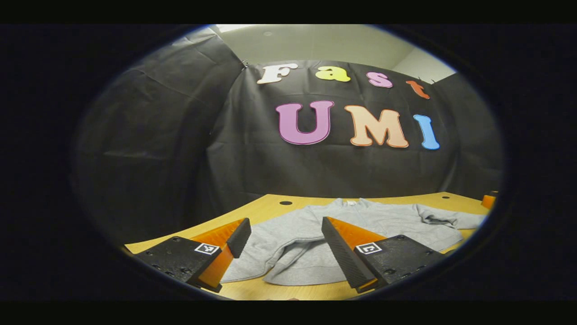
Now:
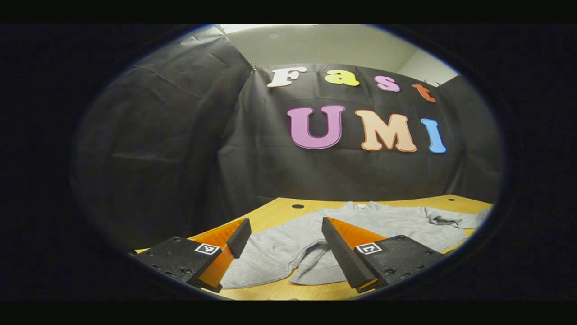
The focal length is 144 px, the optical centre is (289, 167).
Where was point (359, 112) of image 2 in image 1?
[349, 108]
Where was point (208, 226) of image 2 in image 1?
[197, 223]
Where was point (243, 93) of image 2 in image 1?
[233, 90]
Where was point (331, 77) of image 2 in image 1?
[322, 73]
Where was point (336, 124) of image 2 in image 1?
[325, 120]
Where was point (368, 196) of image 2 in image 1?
[358, 192]
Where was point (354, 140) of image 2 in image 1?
[343, 135]
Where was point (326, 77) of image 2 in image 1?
[317, 73]
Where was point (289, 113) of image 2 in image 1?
[278, 109]
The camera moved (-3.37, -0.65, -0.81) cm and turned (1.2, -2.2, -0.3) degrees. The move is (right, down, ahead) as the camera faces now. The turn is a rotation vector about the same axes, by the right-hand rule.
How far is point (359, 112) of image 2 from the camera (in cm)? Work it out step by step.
Match in image 1: (349, 108)
Lens distortion: too large to triangulate
Estimated depth ≈ 68.3 cm
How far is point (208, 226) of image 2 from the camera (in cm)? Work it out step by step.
Match in image 1: (197, 223)
Lens distortion: too large to triangulate
Estimated depth ≈ 69.2 cm
